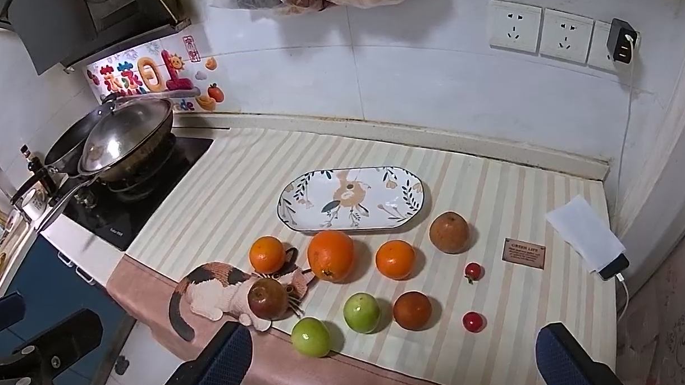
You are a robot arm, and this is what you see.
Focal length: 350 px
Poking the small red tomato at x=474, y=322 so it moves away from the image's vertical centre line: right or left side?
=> Left.
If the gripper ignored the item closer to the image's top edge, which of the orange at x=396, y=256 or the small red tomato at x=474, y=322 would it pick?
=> The small red tomato.
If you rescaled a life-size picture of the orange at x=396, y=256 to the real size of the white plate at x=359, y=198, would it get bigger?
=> Yes.
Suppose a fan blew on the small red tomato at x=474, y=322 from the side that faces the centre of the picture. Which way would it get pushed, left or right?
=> Right.
